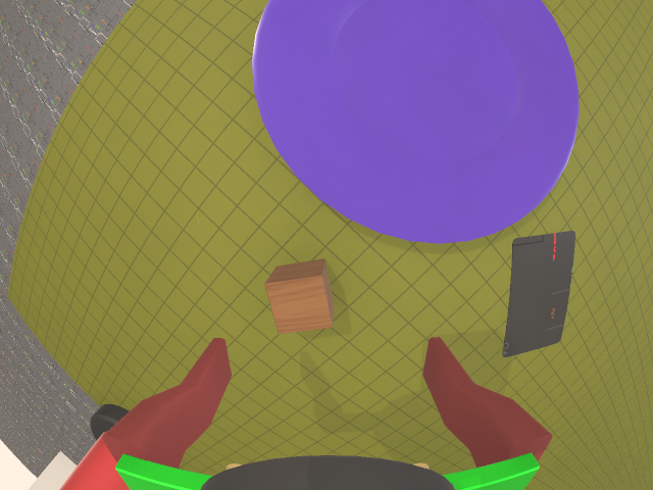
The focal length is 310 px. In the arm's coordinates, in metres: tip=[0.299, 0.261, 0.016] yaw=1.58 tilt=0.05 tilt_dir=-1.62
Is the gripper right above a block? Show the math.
Block: at (301, 296)
Going straight down, the gripper lands at: (330, 319)
Error right in the picture ~ -0.014 m
Error up in the picture ~ 0.012 m
Picture right, in the arm's axes = (cos(yaw), sin(yaw)) = (cos(1.58), sin(1.58)) = (-0.009, 1.000)
Picture up, in the arm's axes = (-sin(yaw), cos(yaw)) = (-1.000, -0.009)
Move = error right * picture right + error up * picture up = -0.014 * (-0.009, 1.000) + 0.012 * (-1.000, -0.009) = (-0.012, -0.014) m
Target = tip + move = (0.299, 0.261) + (-0.012, -0.014) = (0.287, 0.247) m
Length of the move = sqrt((-0.012)**2 + (-0.014)**2) = 0.018 m
Lined up (within 0.02 m)? 0.018 < 0.02, so yes
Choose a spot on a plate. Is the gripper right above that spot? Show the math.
Plate: at (419, 109)
Going straight down, the gripper lands at: (330, 319)
Error right in the picture ~ 0.046 m
Error up in the picture ~ 0.105 m
Picture right, in the arm's axes = (cos(yaw), sin(yaw)) = (cos(1.58), sin(1.58)) = (-0.009, 1.000)
Picture up, in the arm's axes = (-sin(yaw), cos(yaw)) = (-1.000, -0.009)
Move = error right * picture right + error up * picture up = 0.046 * (-0.009, 1.000) + 0.105 * (-1.000, -0.009) = (-0.105, 0.045) m
Target = tip + move = (0.299, 0.261) + (-0.105, 0.045) = (0.194, 0.306) m
Length of the move = sqrt((-0.105)**2 + 0.045**2) = 0.114 m
Lined up (within 0.02 m)? 0.114 >= 0.02, so no
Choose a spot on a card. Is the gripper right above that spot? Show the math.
Card: at (539, 291)
Going straight down, the gripper lands at: (330, 319)
Error right in the picture ~ 0.137 m
Error up in the picture ~ 0.001 m
Picture right, in the arm's axes = (cos(yaw), sin(yaw)) = (cos(1.58), sin(1.58)) = (-0.009, 1.000)
Picture up, in the arm's axes = (-sin(yaw), cos(yaw)) = (-1.000, -0.009)
Move = error right * picture right + error up * picture up = 0.137 * (-0.009, 1.000) + 0.001 * (-1.000, -0.009) = (-0.002, 0.137) m
Target = tip + move = (0.299, 0.261) + (-0.002, 0.137) = (0.297, 0.398) m
Length of the move = sqrt((-0.002)**2 + 0.137**2) = 0.137 m
Lined up (within 0.02 m)? 0.137 >= 0.02, so no
